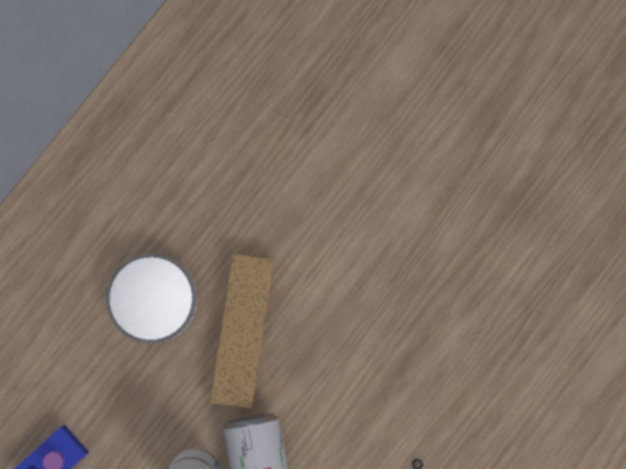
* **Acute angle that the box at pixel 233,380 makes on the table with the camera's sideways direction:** 82 deg
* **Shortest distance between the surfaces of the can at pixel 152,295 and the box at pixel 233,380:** 1.1 inches
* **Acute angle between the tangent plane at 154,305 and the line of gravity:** 90 deg
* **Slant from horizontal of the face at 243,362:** 0 deg
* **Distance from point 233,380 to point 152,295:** 4.4 inches
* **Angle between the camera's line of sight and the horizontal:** 85 deg
